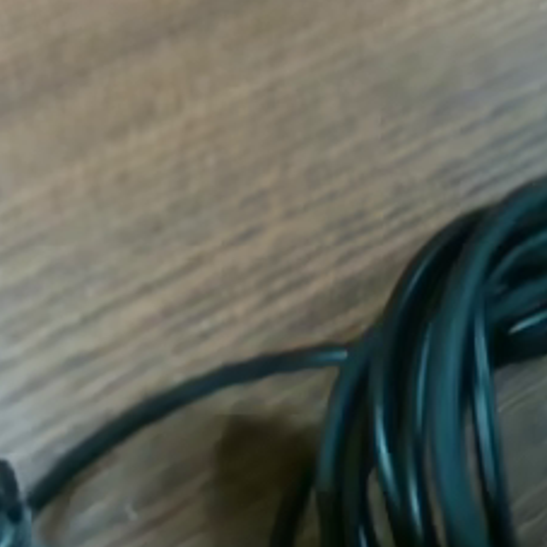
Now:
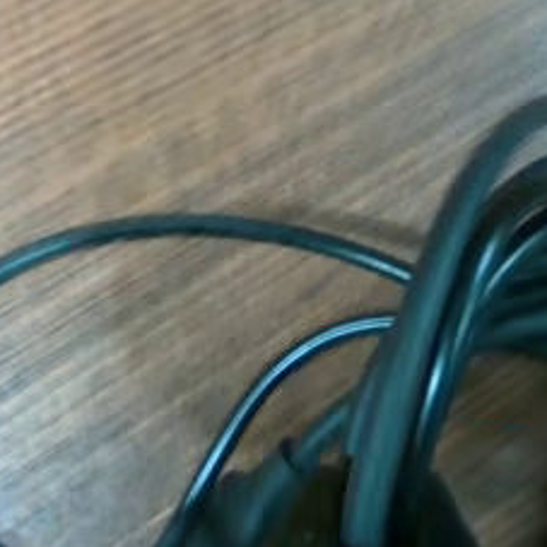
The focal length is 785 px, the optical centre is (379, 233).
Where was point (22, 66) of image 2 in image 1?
[188, 133]
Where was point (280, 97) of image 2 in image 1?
[456, 182]
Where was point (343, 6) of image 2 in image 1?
[522, 87]
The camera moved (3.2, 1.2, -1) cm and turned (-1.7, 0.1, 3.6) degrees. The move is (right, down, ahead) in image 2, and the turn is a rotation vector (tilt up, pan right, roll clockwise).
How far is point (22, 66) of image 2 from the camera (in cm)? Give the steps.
In image 1: (188, 133)
Lens distortion: small
Without the rotation = (188, 133) rotated by (1.7, -0.1, -3.6) degrees = (179, 122)
Parallax in x = 179 − 22 = 157 px
Pixels from centre = 179 − 379 = -200 px
Depth = (focal length × move right − pixels from centre × move ahead) ÷ parallax = (785 × 3.2 − (-200) × (-1)) ÷ 157 = (2512 − 200) ÷ 157 = 2312 ÷ 157 = 14.7 cm
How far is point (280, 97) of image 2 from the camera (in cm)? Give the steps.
In image 1: (456, 182)
Lens distortion: small
Without the rotation = (456, 182) rotated by (1.7, -0.1, -3.6) degrees = (451, 154)
Parallax in x = 451 − 280 = 171 px
Pixels from centre = 451 − 379 = 72 px
Depth = (focal length × move right − pixels from centre × move ahead) ÷ parallax = (785 × 3.2 − 72 × (-1)) ÷ 171 = (2512 − (-72)) ÷ 171 = 2584 ÷ 171 = 15.1 cm
